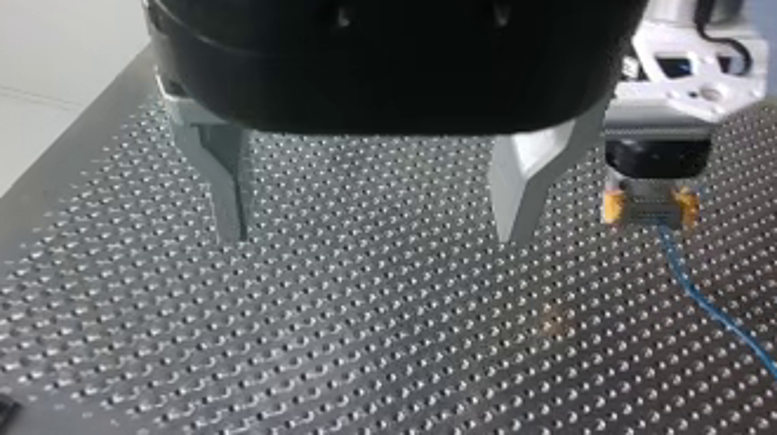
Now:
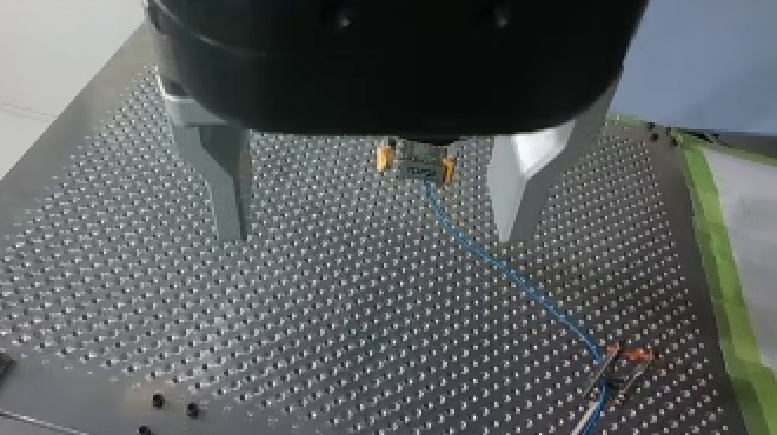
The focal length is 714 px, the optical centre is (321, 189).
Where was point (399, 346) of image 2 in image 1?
[510, 390]
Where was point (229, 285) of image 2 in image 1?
[290, 307]
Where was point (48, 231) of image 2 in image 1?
[72, 238]
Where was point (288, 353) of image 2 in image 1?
[366, 399]
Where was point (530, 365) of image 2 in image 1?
[688, 415]
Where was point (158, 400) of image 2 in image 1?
out of view
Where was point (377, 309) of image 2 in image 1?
[479, 339]
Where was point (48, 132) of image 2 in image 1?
[80, 121]
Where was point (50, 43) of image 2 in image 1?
[104, 35]
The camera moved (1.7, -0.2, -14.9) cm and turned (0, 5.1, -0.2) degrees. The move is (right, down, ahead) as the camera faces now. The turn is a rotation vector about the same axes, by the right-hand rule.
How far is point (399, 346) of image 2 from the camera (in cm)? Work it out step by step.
Match in image 1: (510, 390)
Lens distortion: small
Without the rotation = (510, 390) rotated by (0, -5.1, 0.2) degrees = (443, 387)
Disparity in x = 443 - 399 = 44 px
Pixels from centre = 443 - 321 = 122 px
Depth = (focal length · move right - pixels from centre · move ahead) / disparity = (714 · 1.7 - 122 · (-14.9)) / 44 = (1213.8 - (-1817.8)) / 44 = 3031.6 / 44 = 68.9 cm
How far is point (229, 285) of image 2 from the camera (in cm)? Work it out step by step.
Match in image 1: (290, 307)
Lens distortion: small
Without the rotation = (290, 307) rotated by (0, -5.1, 0.2) degrees = (225, 308)
Disparity in y = 308 - 285 = 23 px
Pixels from centre = 308 - 189 = 119 px
Depth = (focal length · move down - pixels from centre · move ahead) / disparity = (714 · (-0.2) - 119 · (-14.9)) / 23 = (-142.8 - (-1773.1)) / 23 = 1630.3 / 23 = 70.9 cm
